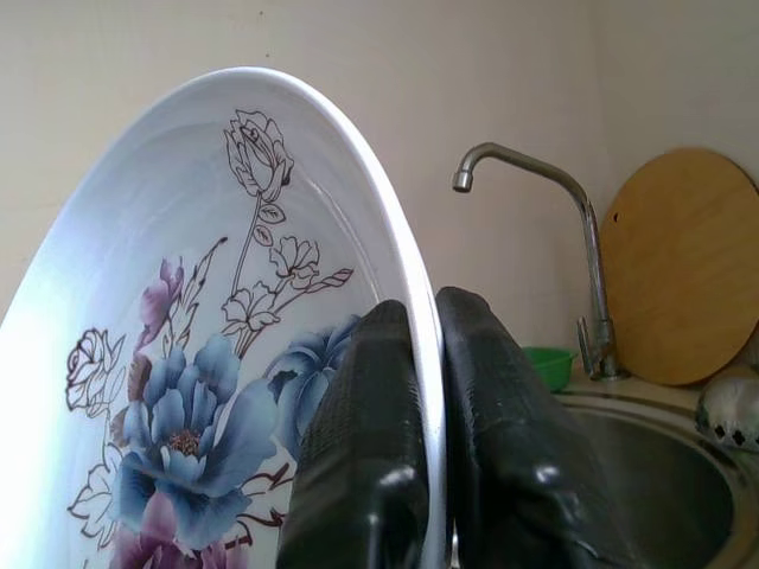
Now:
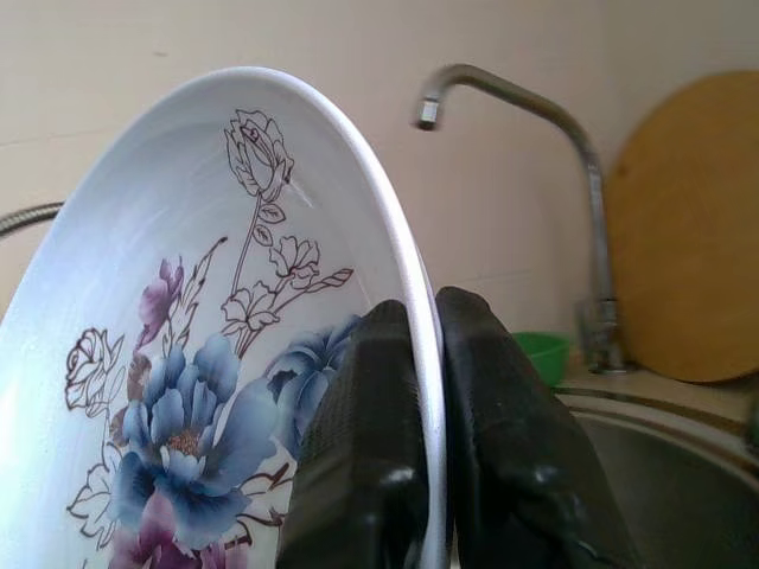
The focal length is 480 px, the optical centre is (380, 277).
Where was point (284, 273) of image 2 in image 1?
moved
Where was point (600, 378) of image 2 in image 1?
[598, 383]
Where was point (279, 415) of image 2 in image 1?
moved
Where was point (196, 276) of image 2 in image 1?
moved
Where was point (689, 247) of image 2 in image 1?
[664, 279]
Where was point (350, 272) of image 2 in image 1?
moved
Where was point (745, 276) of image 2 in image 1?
[703, 303]
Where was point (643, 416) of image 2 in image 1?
[629, 409]
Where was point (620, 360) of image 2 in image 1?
[614, 369]
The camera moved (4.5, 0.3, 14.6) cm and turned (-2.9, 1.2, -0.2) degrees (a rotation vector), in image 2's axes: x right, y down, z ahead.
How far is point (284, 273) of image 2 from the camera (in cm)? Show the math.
Same point in image 1: it moved, so can't triangulate
Depth ≈ 14.5 cm
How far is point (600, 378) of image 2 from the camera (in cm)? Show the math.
Same point in image 1: (598, 383)
Lens distortion: small
With the camera's turn undone = (598, 383) rotated by (2.9, -1.2, 0.2) degrees = (584, 358)
Shift in y = 358 − 378 = -20 px
Pixels from centre = 358 − 277 = 81 px
Depth = (focal length × move down − pixels from centre × move ahead) / shift = (480 × 0.3 − 81 × 14.6) / (-20) = (144 − 1182.6) / (-20) = -1038.6 / (-20) = 51.9 cm
